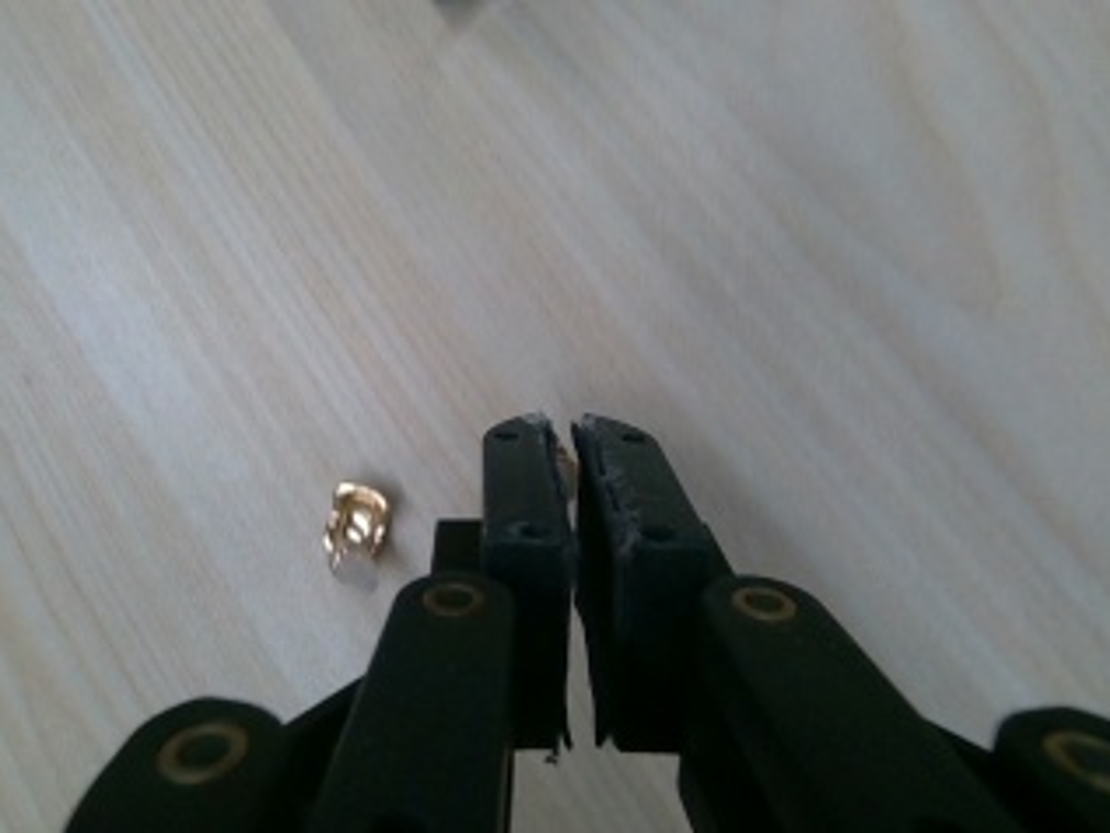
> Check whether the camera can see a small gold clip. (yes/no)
Yes.
